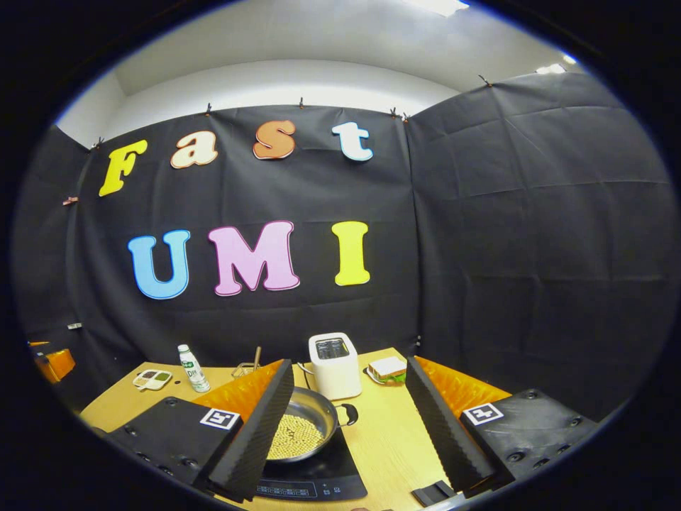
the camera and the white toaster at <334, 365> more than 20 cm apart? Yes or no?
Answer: yes
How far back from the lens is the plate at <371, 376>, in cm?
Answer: Estimated at 61.9 cm.
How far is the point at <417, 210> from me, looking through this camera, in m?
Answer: About 1.180 m.
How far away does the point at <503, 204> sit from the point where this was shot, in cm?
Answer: 75.1 cm from the camera.
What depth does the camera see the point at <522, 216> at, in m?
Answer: It's roughly 0.676 m from the lens.
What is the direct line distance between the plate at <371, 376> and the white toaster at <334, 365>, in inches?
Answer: Close to 7.6 in.
